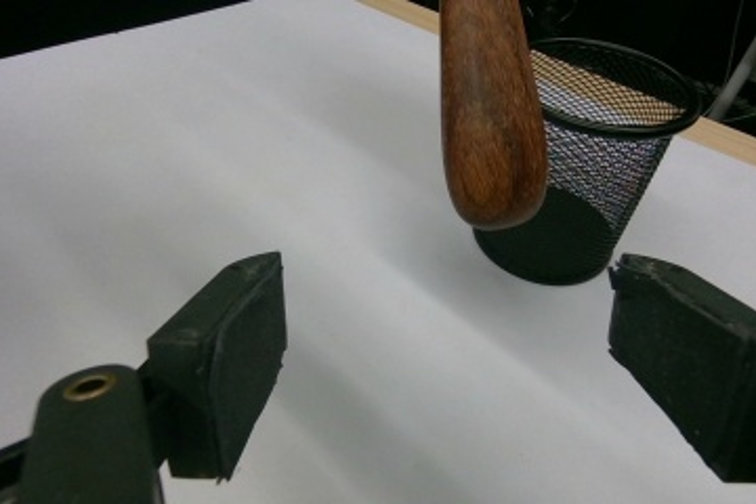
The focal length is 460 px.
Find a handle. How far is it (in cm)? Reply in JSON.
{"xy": [492, 116], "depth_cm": 12.0}
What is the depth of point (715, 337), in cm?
6.9
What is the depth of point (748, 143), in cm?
38.5
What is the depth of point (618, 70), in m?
0.229
